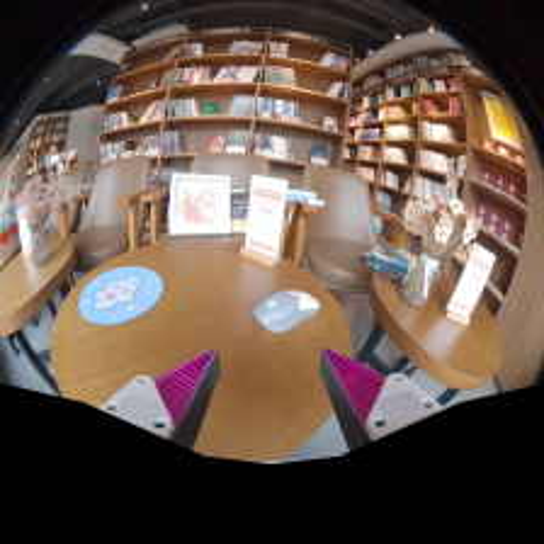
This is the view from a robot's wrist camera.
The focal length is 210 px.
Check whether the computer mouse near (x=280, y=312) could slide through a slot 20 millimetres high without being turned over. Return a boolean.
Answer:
False
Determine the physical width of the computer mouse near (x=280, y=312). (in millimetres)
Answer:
63 millimetres.
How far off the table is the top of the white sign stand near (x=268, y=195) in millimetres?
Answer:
203 millimetres.
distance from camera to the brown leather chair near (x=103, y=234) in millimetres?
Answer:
822 millimetres.
